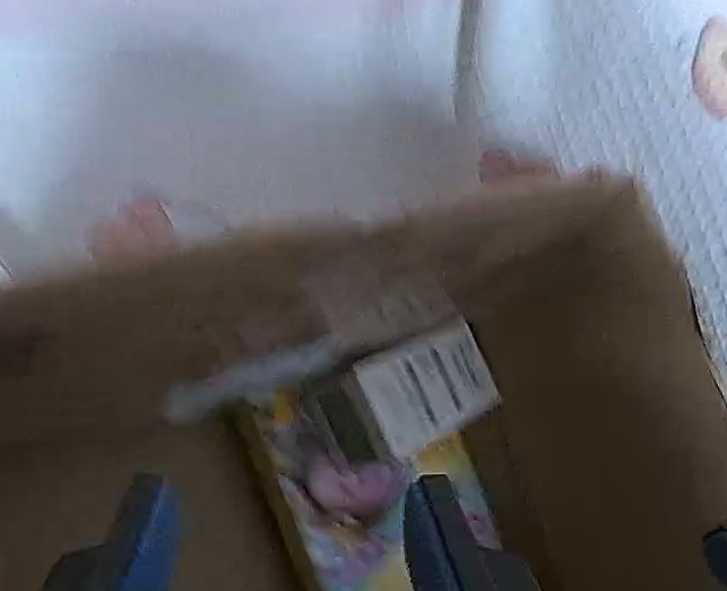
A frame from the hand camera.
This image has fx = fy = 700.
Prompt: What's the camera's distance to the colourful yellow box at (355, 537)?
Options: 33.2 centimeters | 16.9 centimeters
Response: 33.2 centimeters

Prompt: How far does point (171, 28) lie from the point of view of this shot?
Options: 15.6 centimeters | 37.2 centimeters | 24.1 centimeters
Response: 37.2 centimeters

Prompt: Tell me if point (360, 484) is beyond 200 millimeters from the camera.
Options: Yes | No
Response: Yes

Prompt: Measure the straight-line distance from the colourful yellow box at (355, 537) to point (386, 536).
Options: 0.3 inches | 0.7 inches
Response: 0.7 inches

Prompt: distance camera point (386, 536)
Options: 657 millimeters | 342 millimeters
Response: 342 millimeters

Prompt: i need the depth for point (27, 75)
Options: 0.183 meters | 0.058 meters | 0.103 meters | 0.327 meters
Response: 0.327 meters

